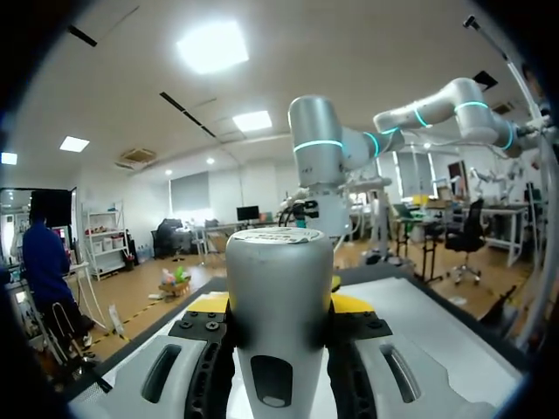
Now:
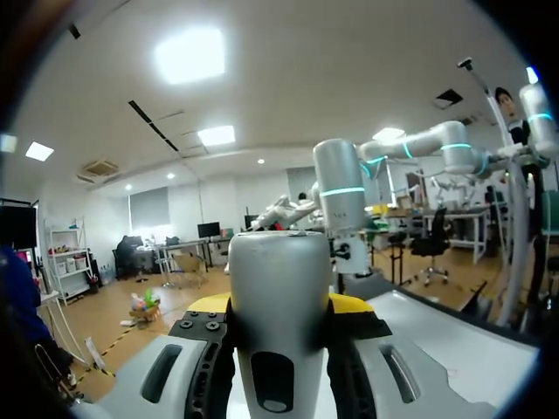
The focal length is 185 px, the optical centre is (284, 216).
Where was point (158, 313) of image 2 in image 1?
[187, 289]
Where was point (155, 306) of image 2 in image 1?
[185, 282]
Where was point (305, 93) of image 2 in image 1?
[335, 76]
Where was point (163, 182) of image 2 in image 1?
[203, 167]
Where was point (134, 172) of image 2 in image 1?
[173, 158]
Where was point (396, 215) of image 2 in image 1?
[435, 206]
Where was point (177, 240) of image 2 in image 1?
[216, 222]
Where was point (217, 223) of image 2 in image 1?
[256, 207]
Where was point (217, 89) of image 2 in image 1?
[245, 76]
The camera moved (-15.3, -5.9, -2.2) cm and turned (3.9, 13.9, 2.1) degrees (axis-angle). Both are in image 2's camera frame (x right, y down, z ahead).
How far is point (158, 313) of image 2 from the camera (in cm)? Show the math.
In image 1: (187, 289)
Lens distortion: too large to triangulate
Depth ~ 185.8 cm
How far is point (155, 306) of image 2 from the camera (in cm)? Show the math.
In image 1: (185, 282)
Lens distortion: too large to triangulate
Depth ~ 178.3 cm
